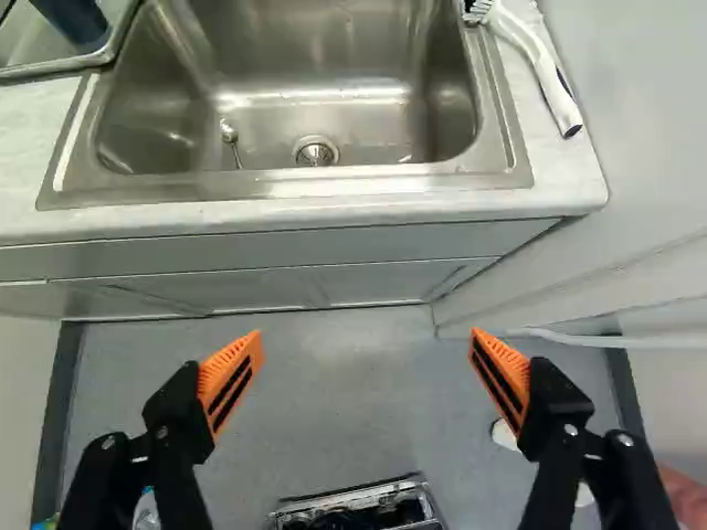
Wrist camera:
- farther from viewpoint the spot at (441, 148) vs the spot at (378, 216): The spot at (441, 148).
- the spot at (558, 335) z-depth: 19.0 in.
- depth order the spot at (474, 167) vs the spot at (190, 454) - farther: The spot at (474, 167).
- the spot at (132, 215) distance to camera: 12.6 in.
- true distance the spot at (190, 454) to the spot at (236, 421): 45.1 in.
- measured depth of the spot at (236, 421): 41.1 in.
